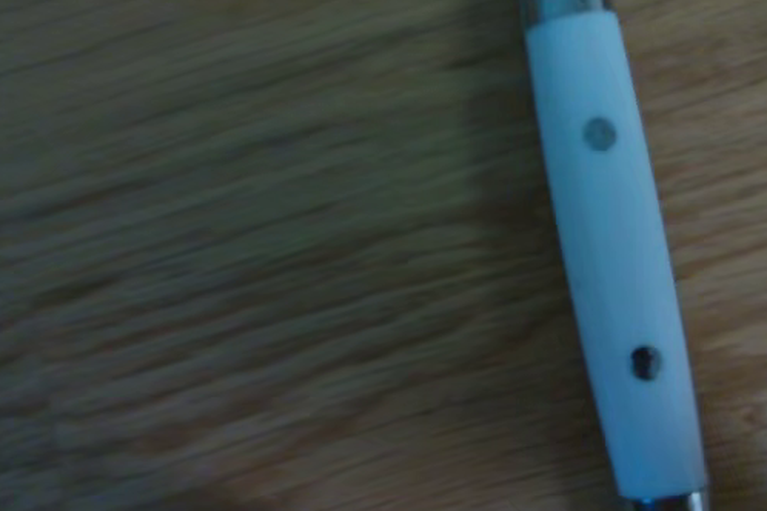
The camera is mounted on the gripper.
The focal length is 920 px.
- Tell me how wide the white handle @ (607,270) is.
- 0.015 meters.
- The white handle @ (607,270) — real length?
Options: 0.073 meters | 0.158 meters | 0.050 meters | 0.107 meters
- 0.073 meters
